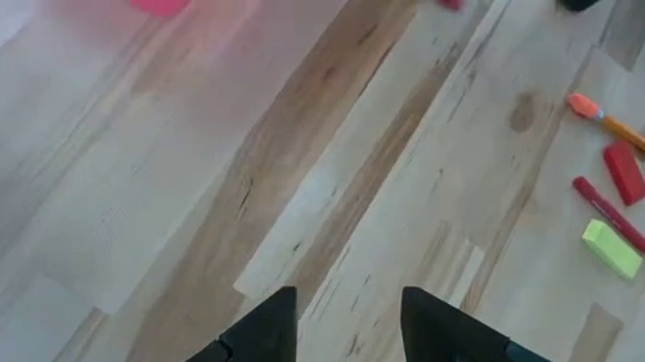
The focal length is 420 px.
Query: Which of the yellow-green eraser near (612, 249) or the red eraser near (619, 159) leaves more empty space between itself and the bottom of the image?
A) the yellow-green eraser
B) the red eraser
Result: B
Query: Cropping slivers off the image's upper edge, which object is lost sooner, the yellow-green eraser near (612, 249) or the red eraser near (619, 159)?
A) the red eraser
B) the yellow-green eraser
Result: A
